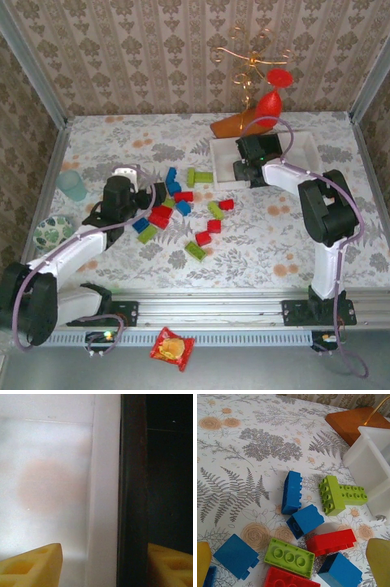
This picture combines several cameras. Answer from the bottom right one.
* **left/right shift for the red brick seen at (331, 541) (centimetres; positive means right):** +6
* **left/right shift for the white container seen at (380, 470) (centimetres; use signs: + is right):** +16
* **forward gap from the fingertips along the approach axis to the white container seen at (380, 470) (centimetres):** 19
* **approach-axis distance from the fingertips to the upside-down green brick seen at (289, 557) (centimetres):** 8
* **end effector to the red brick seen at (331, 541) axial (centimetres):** 9
